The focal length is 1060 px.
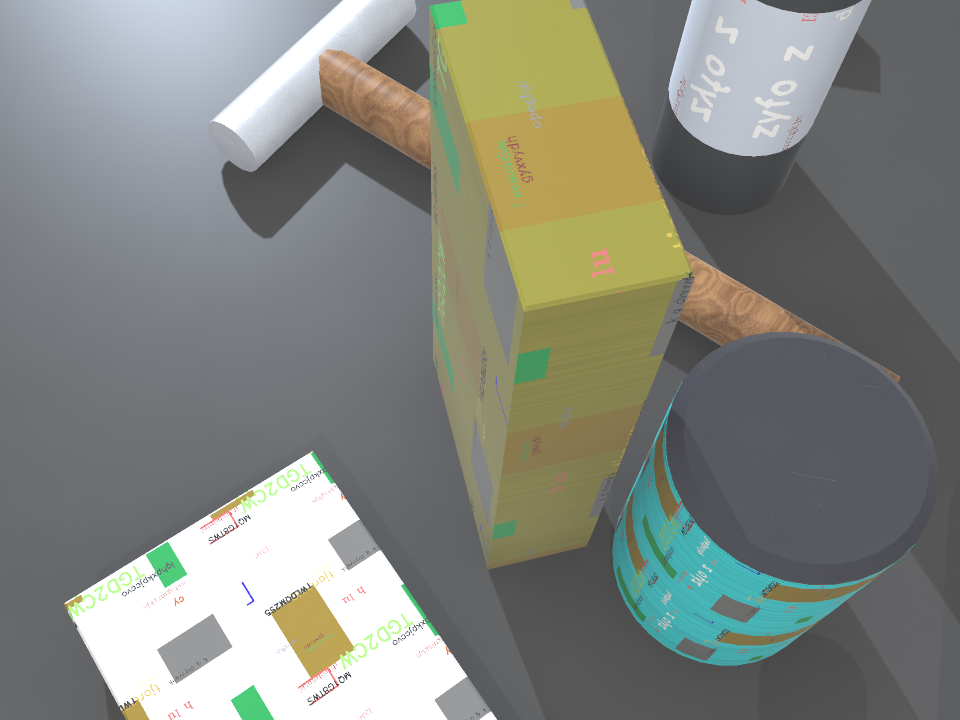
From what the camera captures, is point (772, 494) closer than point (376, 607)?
Yes

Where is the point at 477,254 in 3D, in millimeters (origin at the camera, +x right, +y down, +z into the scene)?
(-1, -26, 259)

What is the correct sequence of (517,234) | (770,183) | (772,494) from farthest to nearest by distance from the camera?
1. (770,183)
2. (772,494)
3. (517,234)

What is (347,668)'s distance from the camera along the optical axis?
32.5 centimetres

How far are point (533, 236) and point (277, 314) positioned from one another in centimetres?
22.1

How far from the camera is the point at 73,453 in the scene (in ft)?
1.296

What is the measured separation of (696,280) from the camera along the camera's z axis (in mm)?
409

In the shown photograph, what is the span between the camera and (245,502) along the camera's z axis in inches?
13.71

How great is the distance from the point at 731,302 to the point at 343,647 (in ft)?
0.632

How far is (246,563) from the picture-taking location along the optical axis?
1.112ft

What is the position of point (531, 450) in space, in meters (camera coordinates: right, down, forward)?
(0.014, 0.024, 0.286)

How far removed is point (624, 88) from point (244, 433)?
23.2 cm

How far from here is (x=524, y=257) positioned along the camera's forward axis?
0.221 m

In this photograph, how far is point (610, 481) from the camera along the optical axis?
1.069ft

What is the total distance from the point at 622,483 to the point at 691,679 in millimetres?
74

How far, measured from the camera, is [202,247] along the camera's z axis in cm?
43.8

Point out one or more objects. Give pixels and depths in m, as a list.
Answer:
- can (771, 496): 0.279 m

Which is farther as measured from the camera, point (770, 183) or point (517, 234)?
point (770, 183)
